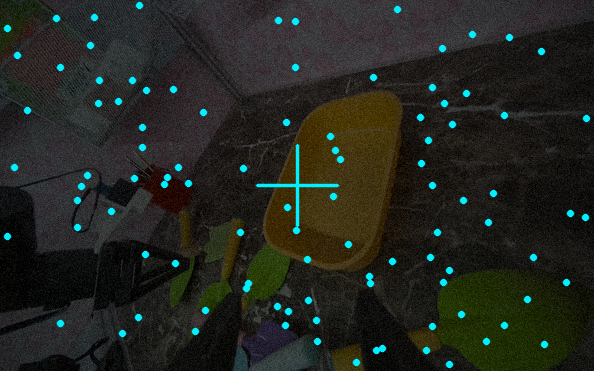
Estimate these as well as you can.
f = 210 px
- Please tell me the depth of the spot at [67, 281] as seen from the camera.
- about 22.6 cm
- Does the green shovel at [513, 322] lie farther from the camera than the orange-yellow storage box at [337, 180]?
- no
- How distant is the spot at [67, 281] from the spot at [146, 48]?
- about 53.2 cm
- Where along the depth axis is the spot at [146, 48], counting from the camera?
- about 52.5 cm
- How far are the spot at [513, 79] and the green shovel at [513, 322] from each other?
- about 27.8 cm
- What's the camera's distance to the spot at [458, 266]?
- about 21.7 cm
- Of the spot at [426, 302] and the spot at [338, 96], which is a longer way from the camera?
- the spot at [338, 96]
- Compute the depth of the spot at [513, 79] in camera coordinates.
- about 27.3 cm
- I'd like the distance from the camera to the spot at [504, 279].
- about 18.8 cm
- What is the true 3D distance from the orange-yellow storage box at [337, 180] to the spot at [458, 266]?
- about 18.3 cm
